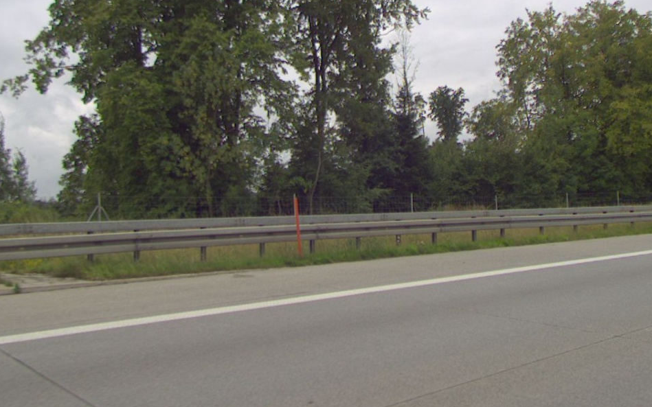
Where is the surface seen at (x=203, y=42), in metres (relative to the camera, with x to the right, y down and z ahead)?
(-5.78, -7.37, 32.06)

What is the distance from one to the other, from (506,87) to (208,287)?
61.9m

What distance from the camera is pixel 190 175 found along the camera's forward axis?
36.2 meters

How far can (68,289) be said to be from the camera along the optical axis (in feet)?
31.8

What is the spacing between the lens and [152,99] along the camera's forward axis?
3143 centimetres

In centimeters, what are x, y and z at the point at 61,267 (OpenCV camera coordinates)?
(-431, 100, 1109)

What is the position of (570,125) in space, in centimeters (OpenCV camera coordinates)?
(2022, -618, 5640)

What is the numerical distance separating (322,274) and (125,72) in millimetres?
23735

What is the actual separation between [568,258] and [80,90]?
2995 centimetres

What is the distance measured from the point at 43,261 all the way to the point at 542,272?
8.90 metres

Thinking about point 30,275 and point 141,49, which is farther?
point 141,49

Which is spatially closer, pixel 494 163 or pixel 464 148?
pixel 494 163

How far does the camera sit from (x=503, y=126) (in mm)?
55714

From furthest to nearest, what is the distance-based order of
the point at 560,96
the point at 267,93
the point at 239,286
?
the point at 560,96
the point at 267,93
the point at 239,286

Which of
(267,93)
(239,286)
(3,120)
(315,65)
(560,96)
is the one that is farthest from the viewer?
(560,96)

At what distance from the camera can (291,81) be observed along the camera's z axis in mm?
34920

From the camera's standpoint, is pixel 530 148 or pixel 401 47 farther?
pixel 401 47

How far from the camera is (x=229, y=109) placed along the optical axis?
3606 centimetres

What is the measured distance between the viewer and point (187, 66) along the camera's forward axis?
30.7 meters

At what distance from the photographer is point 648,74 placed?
67.7 m

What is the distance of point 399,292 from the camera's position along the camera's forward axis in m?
9.54

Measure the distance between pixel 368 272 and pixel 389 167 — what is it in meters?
38.6

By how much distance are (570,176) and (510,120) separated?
9536 millimetres
